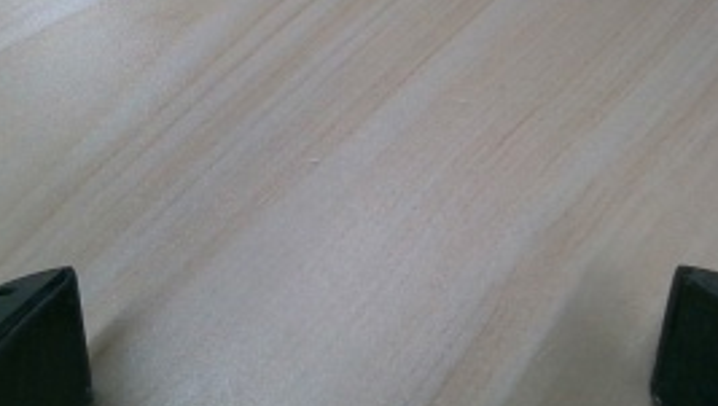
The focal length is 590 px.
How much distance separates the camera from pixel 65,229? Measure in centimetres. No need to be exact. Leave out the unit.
11

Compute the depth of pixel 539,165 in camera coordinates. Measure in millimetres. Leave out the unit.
124

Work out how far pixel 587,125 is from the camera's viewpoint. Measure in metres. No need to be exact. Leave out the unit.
0.13

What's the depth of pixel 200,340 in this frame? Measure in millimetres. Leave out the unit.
100

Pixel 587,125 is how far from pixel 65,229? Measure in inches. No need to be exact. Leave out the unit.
4

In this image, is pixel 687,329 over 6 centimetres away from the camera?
Yes

